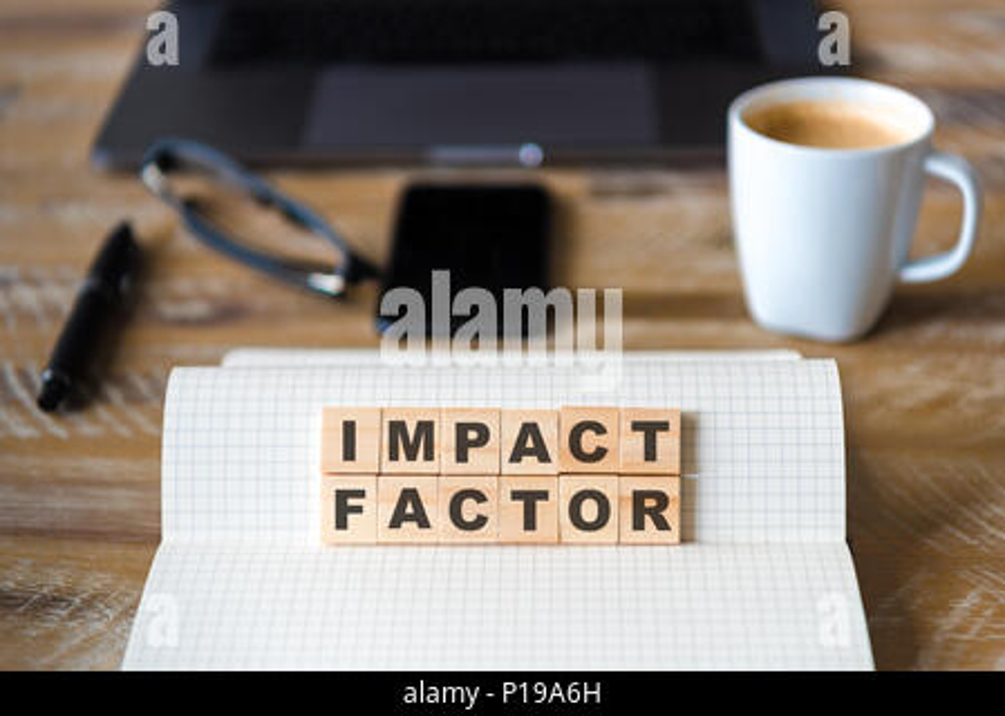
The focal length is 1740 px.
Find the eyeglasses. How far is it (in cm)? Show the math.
Pixel: (247, 204)
Edge pixels: (146, 153), (354, 283)
Apparent size = √((354 - 146)² + (283 - 153)²) = 245 px
True size ≈ 10.5 cm
Depth = focal length × true size / apparent size = 1740 × 10.5 / 245 = 74.6 cm
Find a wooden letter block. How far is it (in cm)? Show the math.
Pixel: (529, 441)
Edge pixels: (529, 410), (529, 473)
Apparent size = 473 - 410 = 63 px
True size ≈ 2.0 cm
Depth = focal length × true size / apparent size = 1740 × 2.0 / 63 = 55.2 cm
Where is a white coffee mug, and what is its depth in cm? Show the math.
Pixel: (836, 211)
Edge pixels: (784, 332), (891, 88)
Apparent size = √((891 - 784)² + (332 - 88)²) = 266 px
True size ≈ 9.7 cm
Depth = focal length × true size / apparent size = 1740 × 9.7 / 266 = 63.5 cm
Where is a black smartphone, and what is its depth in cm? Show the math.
Pixel: (466, 247)
Edge pixels: (381, 289), (549, 209)
Apparent size = √((549 - 381)² + (289 - 209)²) = 186 px
True size ≈ 7.5 cm
Depth = focal length × true size / apparent size = 1740 × 7.5 / 186 = 70.2 cm
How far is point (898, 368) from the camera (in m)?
0.641
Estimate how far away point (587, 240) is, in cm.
72.1
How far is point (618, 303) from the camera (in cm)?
68.0
